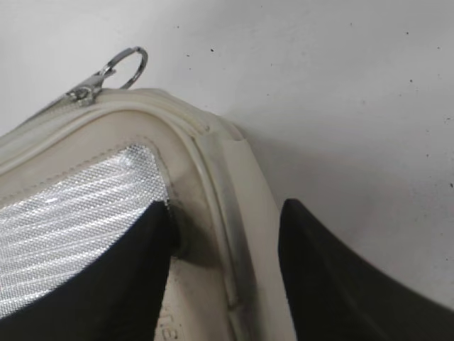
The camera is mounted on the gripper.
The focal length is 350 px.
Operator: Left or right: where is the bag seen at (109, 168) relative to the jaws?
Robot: left
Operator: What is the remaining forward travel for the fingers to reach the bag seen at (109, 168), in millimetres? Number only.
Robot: 10
